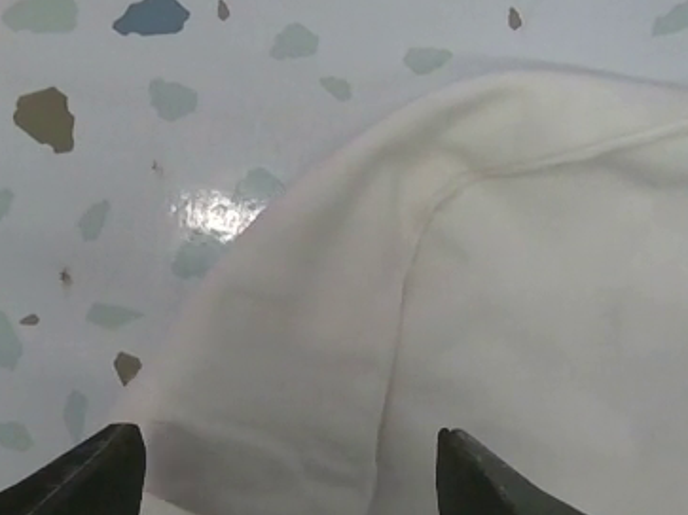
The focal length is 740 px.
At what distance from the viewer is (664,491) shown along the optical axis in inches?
6.81

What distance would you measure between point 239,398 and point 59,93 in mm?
96

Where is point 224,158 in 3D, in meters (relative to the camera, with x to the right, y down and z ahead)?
(-0.030, -0.025, 0.190)

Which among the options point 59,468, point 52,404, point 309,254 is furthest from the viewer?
point 52,404

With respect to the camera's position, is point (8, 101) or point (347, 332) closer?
point (347, 332)

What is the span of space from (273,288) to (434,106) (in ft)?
0.198

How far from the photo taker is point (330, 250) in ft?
0.559

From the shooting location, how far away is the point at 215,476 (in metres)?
0.164

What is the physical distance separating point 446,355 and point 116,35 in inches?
4.64

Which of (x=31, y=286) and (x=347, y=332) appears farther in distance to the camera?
(x=31, y=286)

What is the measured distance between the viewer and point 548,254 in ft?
0.590

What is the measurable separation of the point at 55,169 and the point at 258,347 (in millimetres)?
77

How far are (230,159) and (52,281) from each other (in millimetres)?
57

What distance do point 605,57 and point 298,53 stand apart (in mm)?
74

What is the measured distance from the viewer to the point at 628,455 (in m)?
0.174

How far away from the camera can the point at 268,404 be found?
0.542ft

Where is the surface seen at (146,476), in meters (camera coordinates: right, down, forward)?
(-0.045, 0.050, 0.164)

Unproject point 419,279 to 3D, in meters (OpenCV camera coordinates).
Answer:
(0.019, 0.006, 0.183)

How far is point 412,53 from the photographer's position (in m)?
0.186

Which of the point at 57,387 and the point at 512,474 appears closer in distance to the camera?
the point at 512,474

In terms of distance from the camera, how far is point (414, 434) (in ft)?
0.591

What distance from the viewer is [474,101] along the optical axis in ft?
0.601

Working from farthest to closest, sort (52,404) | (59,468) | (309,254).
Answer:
(52,404) > (309,254) > (59,468)
